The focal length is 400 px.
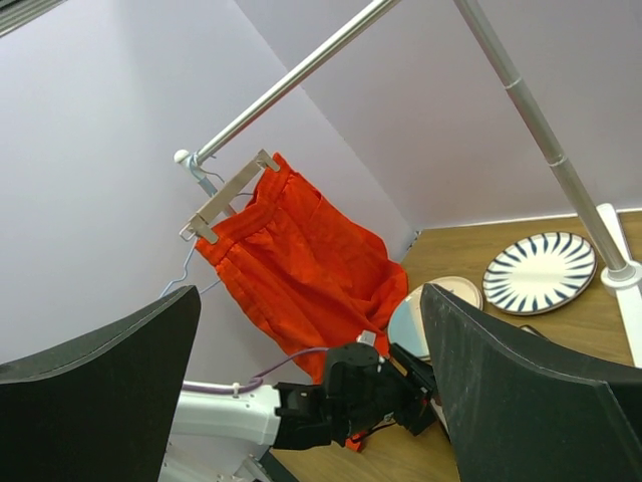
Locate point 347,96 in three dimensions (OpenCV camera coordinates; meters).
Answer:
(0.058, -0.356, 0.958)

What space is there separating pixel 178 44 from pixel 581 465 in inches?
39.30

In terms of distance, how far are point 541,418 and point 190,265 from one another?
2.733 feet

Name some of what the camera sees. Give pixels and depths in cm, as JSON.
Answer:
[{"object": "orange garment", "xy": [301, 261], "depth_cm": 77.3}]

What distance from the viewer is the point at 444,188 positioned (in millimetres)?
981

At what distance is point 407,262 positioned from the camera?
106.7 cm

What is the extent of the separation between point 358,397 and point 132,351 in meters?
0.461

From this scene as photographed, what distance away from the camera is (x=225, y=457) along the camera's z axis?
0.862 m

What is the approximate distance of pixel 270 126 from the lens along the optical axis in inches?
37.91

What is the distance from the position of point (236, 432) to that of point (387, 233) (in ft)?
2.480

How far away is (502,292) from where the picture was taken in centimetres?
74.9

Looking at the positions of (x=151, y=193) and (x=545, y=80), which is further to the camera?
(x=151, y=193)

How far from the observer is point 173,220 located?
2.725 feet

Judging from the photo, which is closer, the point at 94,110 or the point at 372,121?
the point at 94,110

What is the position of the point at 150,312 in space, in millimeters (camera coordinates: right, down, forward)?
(-51, 20, 115)

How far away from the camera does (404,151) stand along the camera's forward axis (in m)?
0.973

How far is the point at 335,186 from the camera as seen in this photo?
41.58 inches
